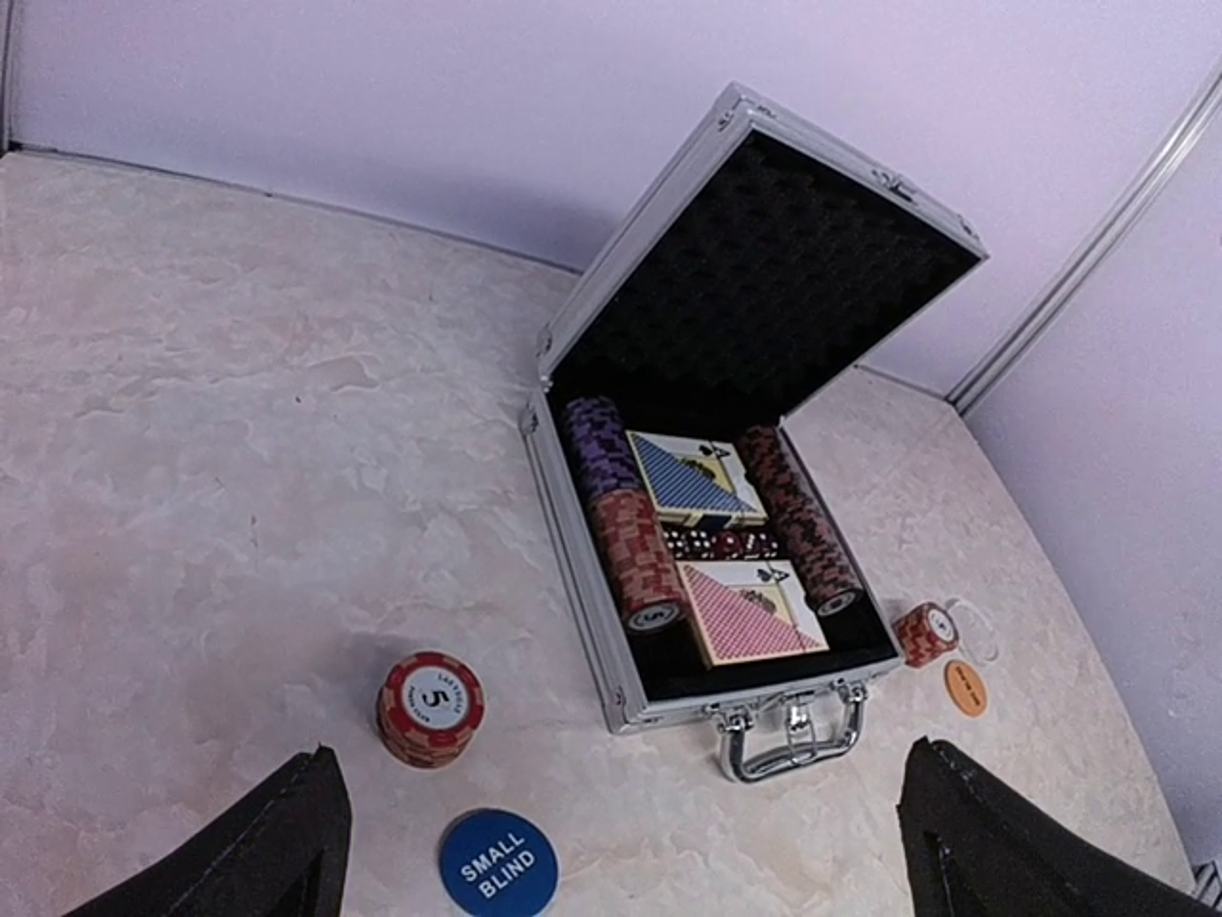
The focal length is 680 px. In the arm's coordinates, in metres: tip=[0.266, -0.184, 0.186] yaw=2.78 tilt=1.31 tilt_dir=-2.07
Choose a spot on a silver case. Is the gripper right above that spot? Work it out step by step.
Silver case: pixel (577, 575)
Where the gripper would land: (395, 914)
Gap right in the image: about 0.065 m
Gap up in the image: about 0.176 m
Image right, in the arm's axes = (cos(yaw), sin(yaw)) = (cos(2.78), sin(2.78)) = (-0.935, 0.354)
Image up, in the arm's axes = (-sin(yaw), cos(yaw)) = (-0.354, -0.935)
Move = gap right * image right + gap up * image up = 0.065 * (-0.935, 0.354) + 0.176 * (-0.354, -0.935) = (-0.123, -0.142) m
Goal = tip + move = (0.266, -0.184) + (-0.123, -0.142) = (0.143, -0.326) m
Distance to move = sqrt((-0.123)^2 + (-0.142)^2) = 0.188 m
Lined up (within 0.02 m)? 0.188 >= 0.02, so no
